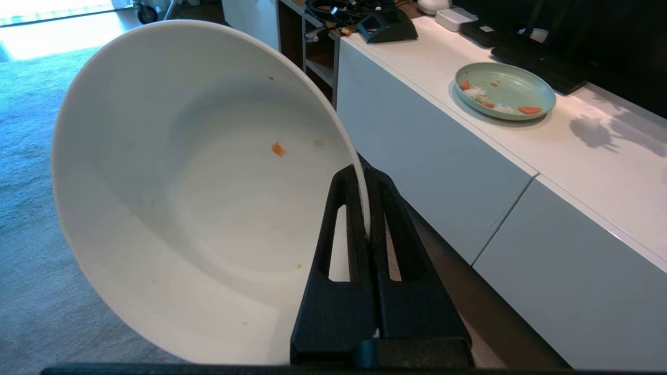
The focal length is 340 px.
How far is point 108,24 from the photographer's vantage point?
5.845ft

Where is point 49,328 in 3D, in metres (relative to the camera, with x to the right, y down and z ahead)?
(-0.639, 0.313, 0.750)

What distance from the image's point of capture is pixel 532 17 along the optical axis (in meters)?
0.83

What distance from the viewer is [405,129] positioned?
79.3cm

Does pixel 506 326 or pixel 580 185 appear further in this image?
pixel 506 326

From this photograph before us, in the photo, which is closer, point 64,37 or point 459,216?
point 459,216

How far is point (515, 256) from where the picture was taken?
25.28 inches

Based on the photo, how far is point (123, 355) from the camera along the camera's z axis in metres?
0.72

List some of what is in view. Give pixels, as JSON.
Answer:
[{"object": "dish", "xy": [198, 193]}]

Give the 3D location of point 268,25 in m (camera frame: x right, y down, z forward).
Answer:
(-0.253, -0.629, 1.288)

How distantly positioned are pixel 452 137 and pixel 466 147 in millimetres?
37

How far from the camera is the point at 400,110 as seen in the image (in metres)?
0.78

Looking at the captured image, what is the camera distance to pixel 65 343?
0.73m

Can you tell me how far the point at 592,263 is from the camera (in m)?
0.51

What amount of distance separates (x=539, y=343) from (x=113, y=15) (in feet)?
7.96

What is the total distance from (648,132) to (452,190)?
1.208ft

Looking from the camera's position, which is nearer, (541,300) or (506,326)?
(541,300)

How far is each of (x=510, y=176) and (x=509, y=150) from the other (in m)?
0.05
